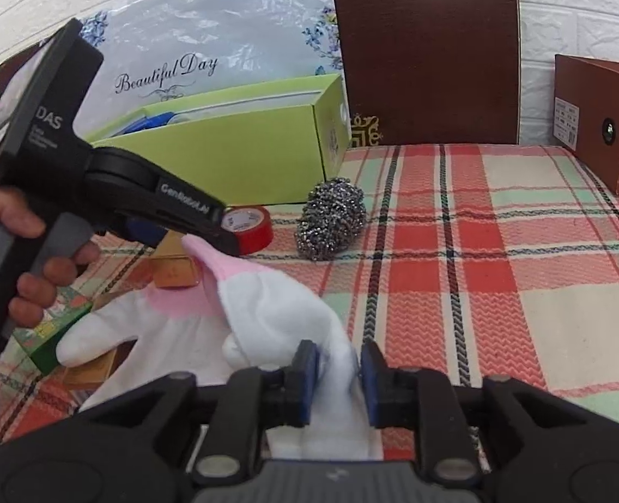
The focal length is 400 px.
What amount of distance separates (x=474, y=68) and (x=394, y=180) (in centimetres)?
18.2

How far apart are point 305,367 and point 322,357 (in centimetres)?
2.4

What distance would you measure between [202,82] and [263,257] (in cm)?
30.4

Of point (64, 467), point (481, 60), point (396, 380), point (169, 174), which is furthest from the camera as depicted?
point (481, 60)

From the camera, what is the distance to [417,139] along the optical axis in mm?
466

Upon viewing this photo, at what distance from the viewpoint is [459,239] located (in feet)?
0.92

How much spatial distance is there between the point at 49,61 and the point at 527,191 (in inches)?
14.08

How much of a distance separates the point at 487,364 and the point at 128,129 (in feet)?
1.57

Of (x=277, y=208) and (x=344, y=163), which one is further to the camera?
(x=344, y=163)

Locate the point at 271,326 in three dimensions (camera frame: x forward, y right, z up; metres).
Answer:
(0.135, -0.013, -0.025)

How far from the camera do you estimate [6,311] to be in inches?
6.16

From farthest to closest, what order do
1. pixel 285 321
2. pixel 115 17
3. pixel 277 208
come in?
pixel 115 17 > pixel 277 208 > pixel 285 321

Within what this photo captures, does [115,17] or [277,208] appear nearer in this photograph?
[277,208]

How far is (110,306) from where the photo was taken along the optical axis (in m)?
0.22

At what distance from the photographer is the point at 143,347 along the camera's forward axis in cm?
21.0

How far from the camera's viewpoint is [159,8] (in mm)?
437

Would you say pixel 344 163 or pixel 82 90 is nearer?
pixel 82 90

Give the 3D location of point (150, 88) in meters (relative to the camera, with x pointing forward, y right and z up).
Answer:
(0.500, -0.223, 0.224)

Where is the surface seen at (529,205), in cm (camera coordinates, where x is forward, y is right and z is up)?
(29.9, 18.1, 3.8)

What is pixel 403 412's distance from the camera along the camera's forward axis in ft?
0.29

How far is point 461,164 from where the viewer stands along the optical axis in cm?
37.8

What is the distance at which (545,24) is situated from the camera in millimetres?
370

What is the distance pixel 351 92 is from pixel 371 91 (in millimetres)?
23
